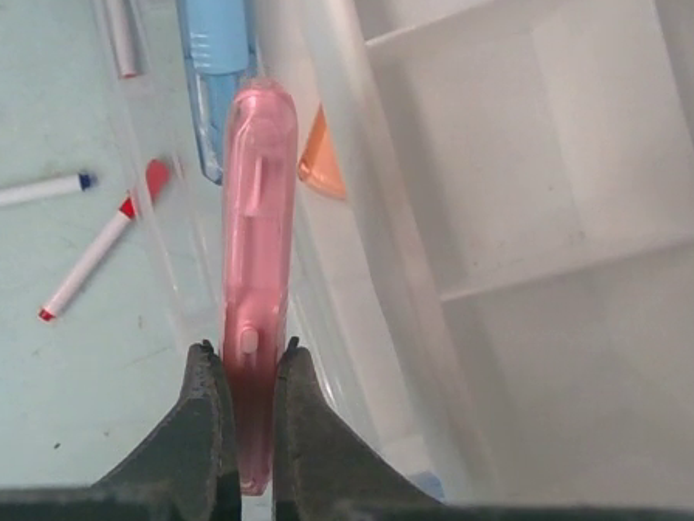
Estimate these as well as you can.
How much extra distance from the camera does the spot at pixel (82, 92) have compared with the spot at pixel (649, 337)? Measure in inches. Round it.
It's 8 inches farther away.
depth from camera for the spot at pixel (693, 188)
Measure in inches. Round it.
Maybe 6 inches.
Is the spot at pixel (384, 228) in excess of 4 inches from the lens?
Yes.
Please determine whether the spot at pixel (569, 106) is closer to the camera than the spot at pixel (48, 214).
Yes.
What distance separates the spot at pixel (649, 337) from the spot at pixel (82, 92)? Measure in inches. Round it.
I get 12 inches.
